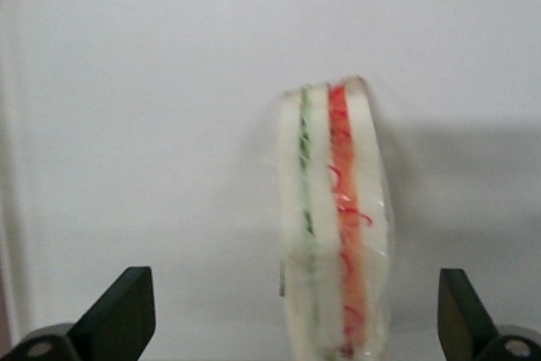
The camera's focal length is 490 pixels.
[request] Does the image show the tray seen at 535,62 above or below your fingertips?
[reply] Above
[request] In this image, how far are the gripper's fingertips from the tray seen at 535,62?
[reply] 7.4 in
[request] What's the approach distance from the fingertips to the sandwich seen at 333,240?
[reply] 2.4 in
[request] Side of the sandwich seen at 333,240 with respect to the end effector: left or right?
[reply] Right
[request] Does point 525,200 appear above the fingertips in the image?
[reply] Yes
